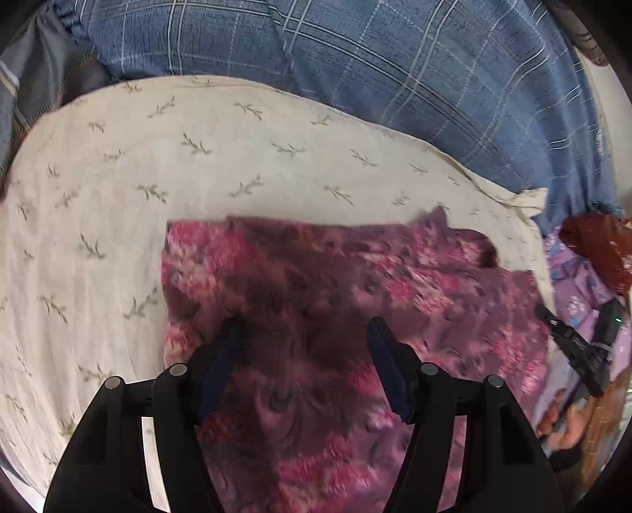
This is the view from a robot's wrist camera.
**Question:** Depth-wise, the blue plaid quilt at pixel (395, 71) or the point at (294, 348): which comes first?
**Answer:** point at (294, 348)

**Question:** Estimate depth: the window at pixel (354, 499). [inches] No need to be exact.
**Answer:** no window in this image

